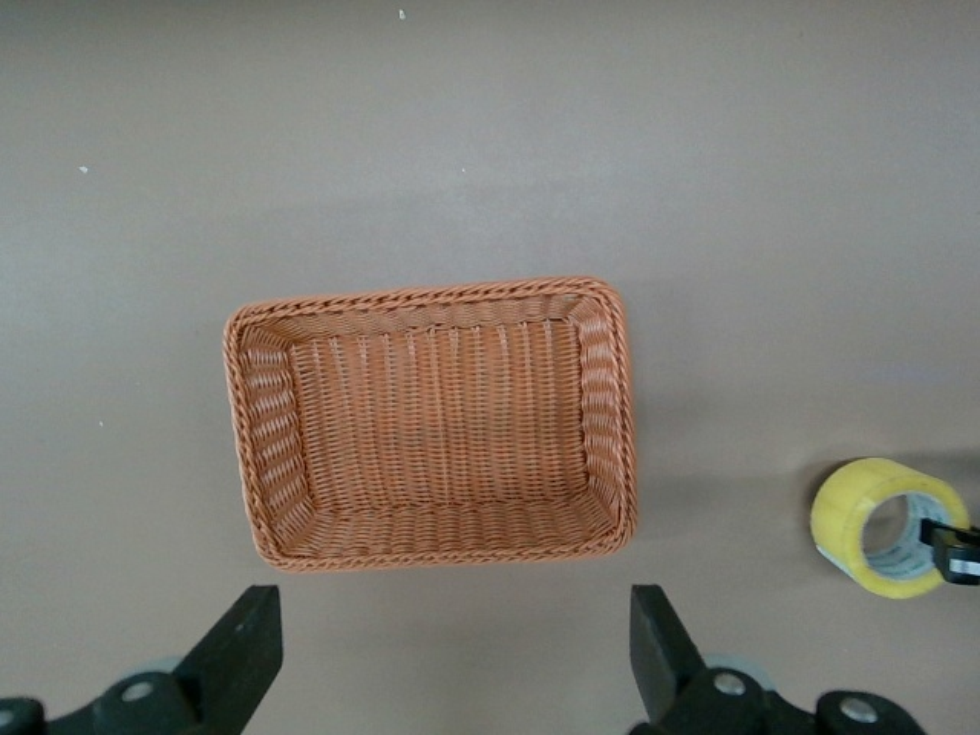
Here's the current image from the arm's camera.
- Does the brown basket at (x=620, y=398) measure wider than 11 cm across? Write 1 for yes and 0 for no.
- 1
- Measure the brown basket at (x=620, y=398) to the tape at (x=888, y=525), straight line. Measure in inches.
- Just about 12.4 in.
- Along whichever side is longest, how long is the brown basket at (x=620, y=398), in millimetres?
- Maybe 344 mm.
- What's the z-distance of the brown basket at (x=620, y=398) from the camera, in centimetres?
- About 49.5 cm from the camera.
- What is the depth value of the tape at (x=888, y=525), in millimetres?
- Somewhere near 571 mm.
